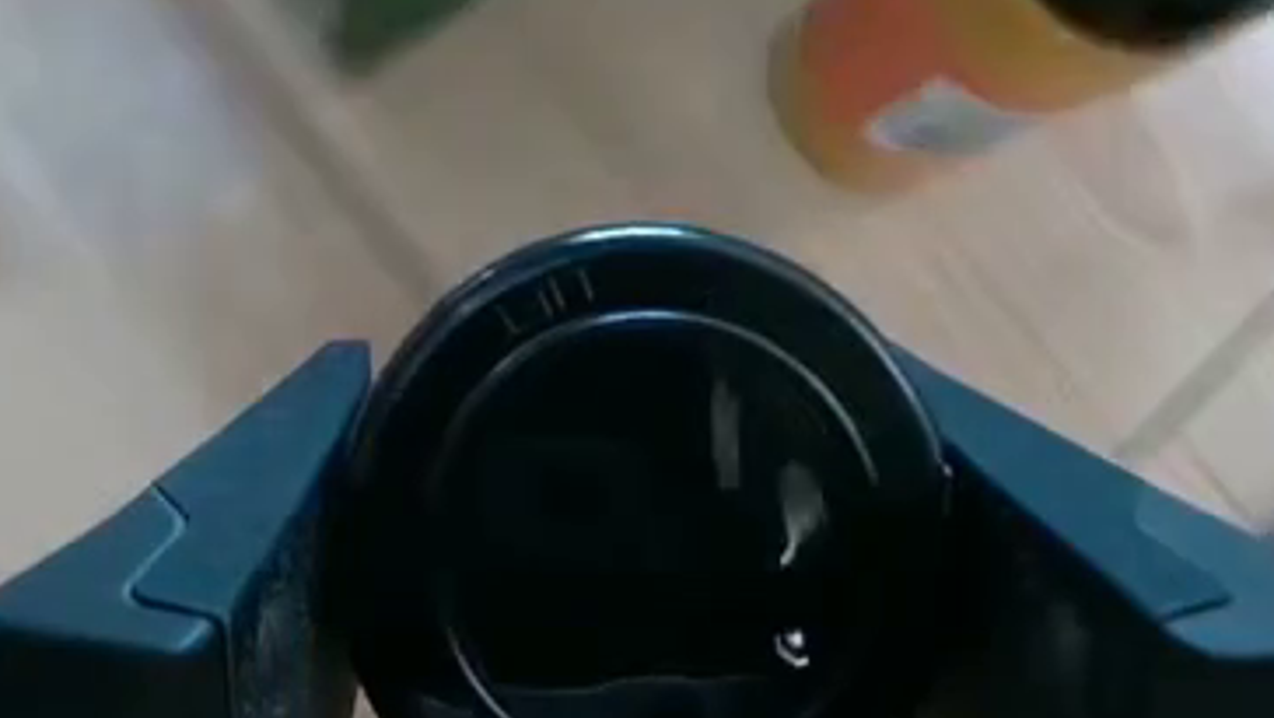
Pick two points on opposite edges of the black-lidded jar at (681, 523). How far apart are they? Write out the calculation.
Real size ≈ 4.2 cm
Opposite edges: (351, 523), (950, 523)
Apparent size = 950 − 351 = 599 px
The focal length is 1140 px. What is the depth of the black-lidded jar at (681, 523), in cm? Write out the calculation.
Depth = focal length × real size ÷ apparent size = 1140 × 4.2 ÷ 599 = 8.0 cm
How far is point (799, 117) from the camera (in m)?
0.24
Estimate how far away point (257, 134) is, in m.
0.28
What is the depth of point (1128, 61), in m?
0.17
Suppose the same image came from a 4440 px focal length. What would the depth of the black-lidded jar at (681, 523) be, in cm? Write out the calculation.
Depth = focal length × real size ÷ apparent size = 4440 × 4.2 ÷ 599 = 31.1 cm
